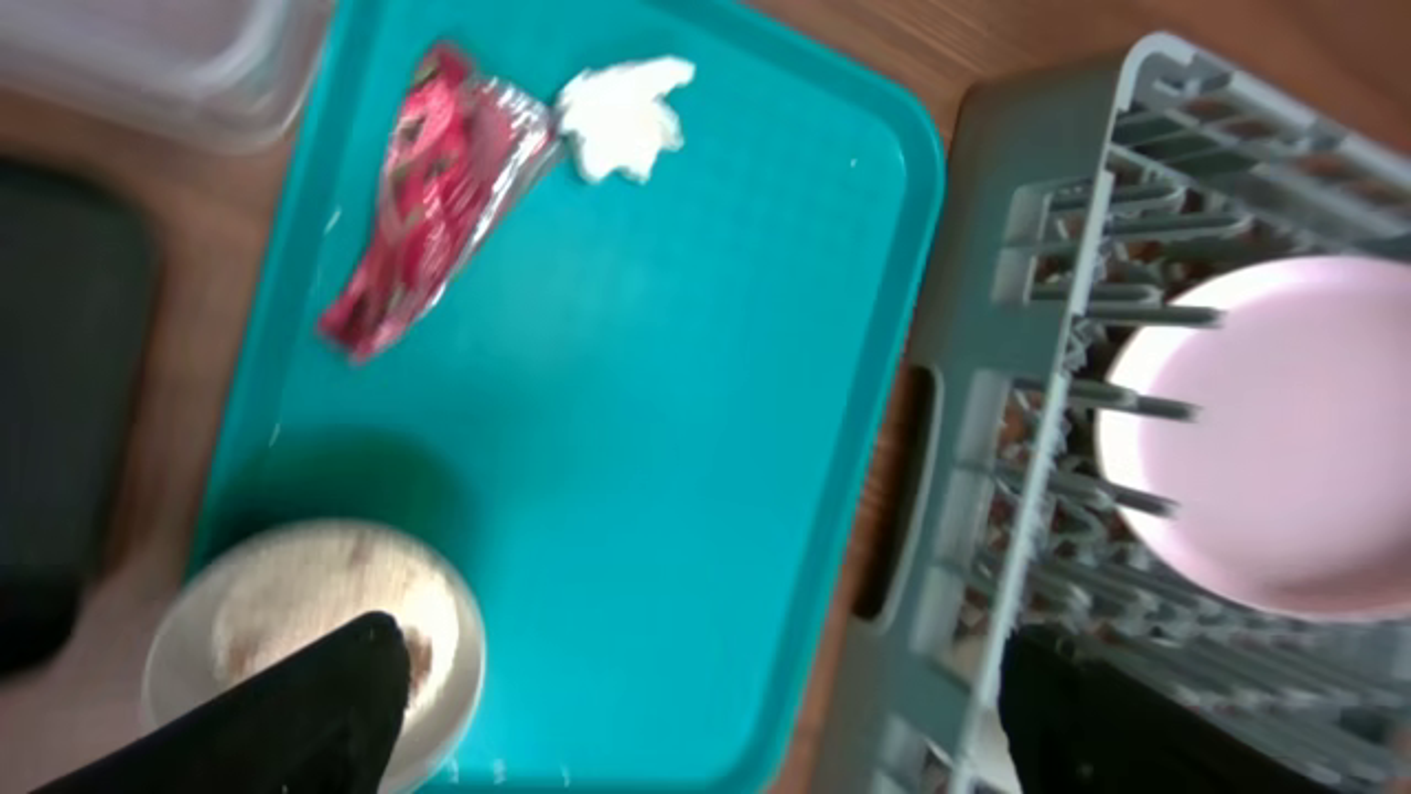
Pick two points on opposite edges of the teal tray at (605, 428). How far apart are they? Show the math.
Actual size ~ 30.3 cm
Edges: (255, 304), (862, 474)
Size in the image = sqrt((862 - 255)**2 + (474 - 304)**2) = 630 px
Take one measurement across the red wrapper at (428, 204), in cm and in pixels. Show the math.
Actual size ~ 13.1 cm
Edges: (342, 347), (503, 82)
Size in the image = sqrt((503 - 342)**2 + (347 - 82)**2) = 310 px
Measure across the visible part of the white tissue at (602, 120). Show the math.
Actual size ~ 5.3 cm
Edges: (558, 120), (677, 120)
Size in the image = 677 - 558 = 119 px
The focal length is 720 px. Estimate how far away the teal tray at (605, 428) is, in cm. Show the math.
Depth = focal length * actual size / size in the image = 720 * 30.3 / 630 = 34.6 cm
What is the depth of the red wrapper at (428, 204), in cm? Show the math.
Depth = focal length * actual size / size in the image = 720 * 13.1 / 310 = 30.4 cm
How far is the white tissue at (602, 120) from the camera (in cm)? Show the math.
Depth = focal length * actual size / size in the image = 720 * 5.3 / 119 = 32.1 cm
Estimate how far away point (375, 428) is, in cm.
31.8
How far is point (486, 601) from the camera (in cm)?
34.6
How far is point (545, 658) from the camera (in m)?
0.361
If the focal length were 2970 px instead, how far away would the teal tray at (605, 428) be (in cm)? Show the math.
Depth = focal length * actual size / size in the image = 2970 * 30.3 / 630 = 142.8 cm
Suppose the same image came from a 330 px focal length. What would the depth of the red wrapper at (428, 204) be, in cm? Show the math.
Depth = focal length * actual size / size in the image = 330 * 13.1 / 310 = 13.9 cm
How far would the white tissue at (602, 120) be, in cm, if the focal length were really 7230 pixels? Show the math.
Depth = focal length * actual size / size in the image = 7230 * 5.3 / 119 = 322.0 cm
